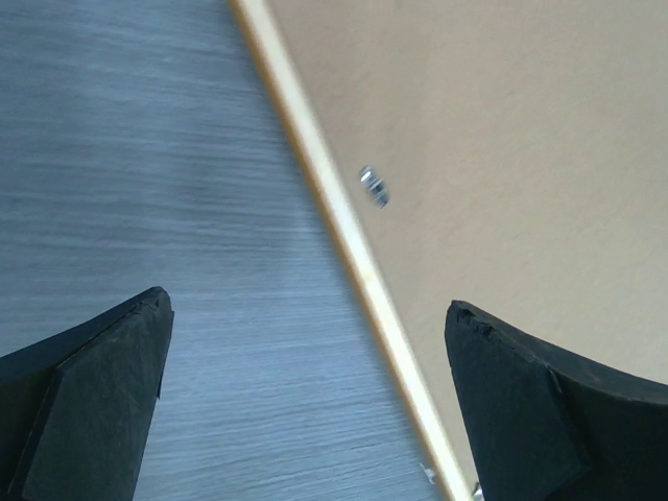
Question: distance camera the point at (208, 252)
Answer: 9.0 inches

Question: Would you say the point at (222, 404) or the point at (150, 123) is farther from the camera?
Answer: the point at (222, 404)

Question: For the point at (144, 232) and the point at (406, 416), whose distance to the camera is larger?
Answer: the point at (406, 416)

